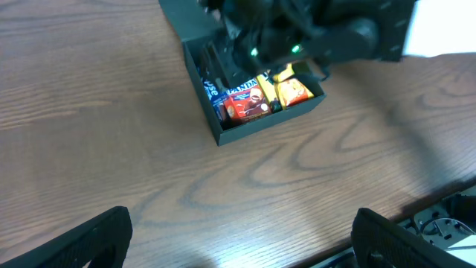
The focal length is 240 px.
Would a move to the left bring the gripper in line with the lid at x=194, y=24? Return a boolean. true
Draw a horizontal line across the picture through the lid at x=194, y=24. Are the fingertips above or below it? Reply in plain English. In the picture, the fingertips are below the lid at x=194, y=24.
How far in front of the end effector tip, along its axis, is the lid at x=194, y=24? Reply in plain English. For the fingertips to be even with the lid at x=194, y=24, the arm must advance 418 mm.
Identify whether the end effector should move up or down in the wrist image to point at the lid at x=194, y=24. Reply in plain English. As shown by the wrist cam, the gripper reaches the lid at x=194, y=24 in aim by moving up.
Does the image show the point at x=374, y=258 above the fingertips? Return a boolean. False.
